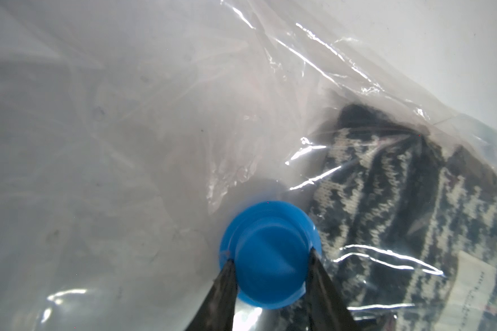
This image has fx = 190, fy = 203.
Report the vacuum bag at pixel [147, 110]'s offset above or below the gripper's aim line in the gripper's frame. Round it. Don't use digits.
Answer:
up: seven centimetres
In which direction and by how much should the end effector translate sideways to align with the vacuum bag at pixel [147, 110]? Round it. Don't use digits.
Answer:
left: six centimetres
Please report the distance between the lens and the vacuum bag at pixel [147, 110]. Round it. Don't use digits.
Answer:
nine centimetres
